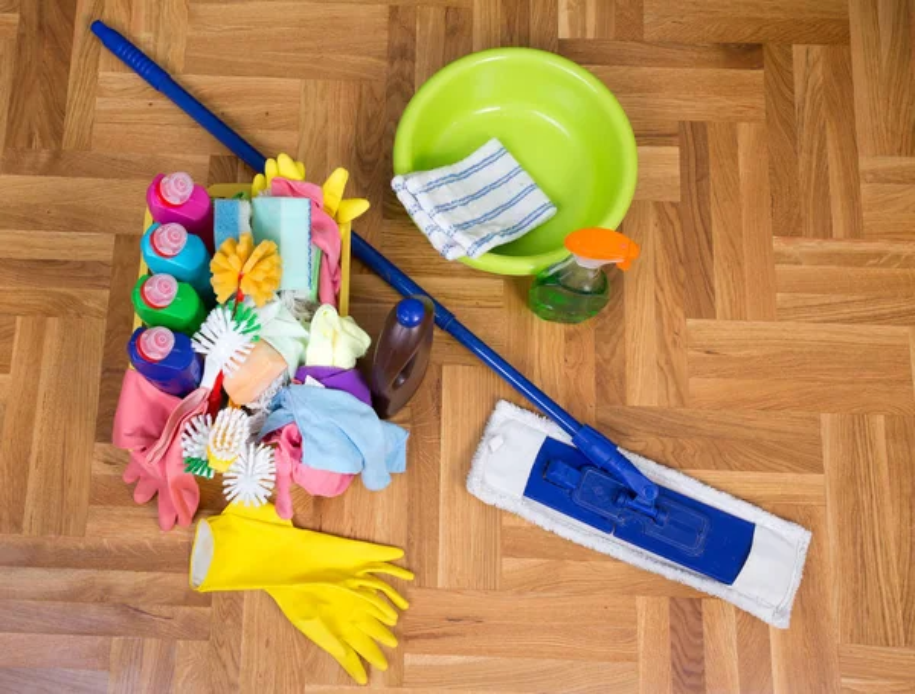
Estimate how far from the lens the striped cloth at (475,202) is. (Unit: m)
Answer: around 1.82m
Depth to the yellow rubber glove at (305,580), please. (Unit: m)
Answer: around 1.75m
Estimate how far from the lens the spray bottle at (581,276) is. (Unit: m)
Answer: around 1.74m
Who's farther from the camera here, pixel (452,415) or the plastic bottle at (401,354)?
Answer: pixel (452,415)
